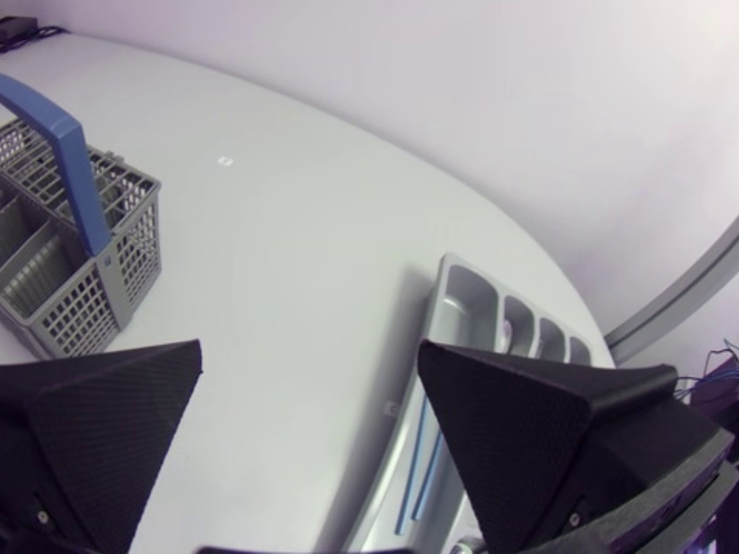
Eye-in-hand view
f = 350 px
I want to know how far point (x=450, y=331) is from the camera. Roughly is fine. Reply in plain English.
Close to 419 millimetres.

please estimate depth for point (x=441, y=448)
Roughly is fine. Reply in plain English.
That's 319 millimetres.

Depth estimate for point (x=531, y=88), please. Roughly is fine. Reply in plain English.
About 514 millimetres from the camera.

